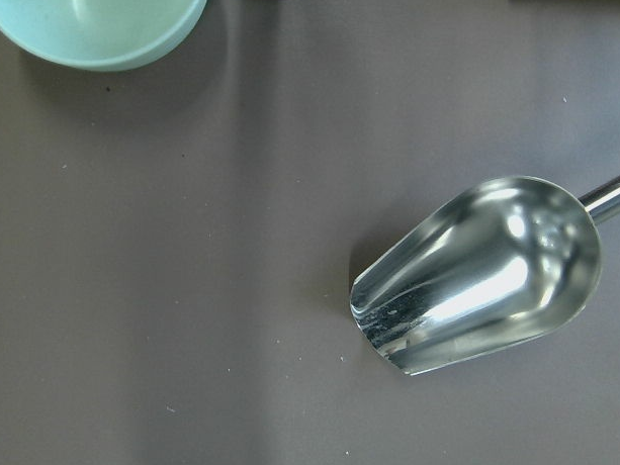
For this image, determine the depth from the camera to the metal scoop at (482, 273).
0.283 metres
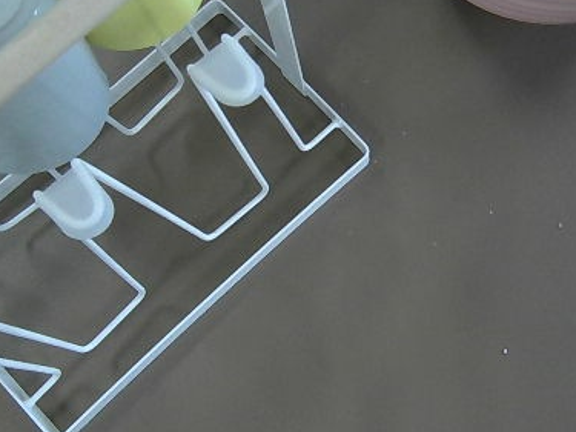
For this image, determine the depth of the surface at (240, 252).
0.408 metres
